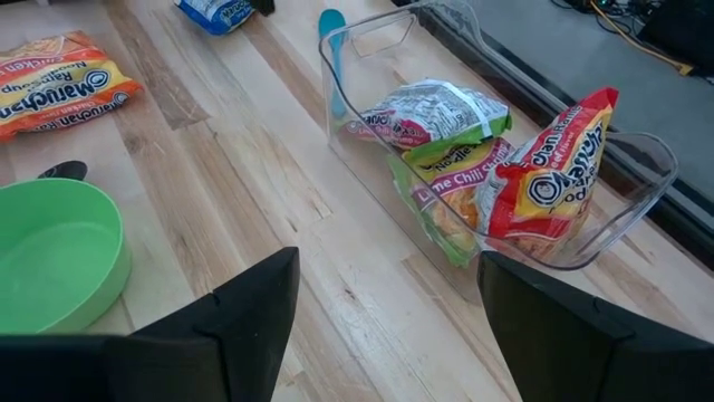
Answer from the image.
- gripper move toward the packet near (63,83) (millimeters; count left and down and forward as positive): [+287, -43, +259]
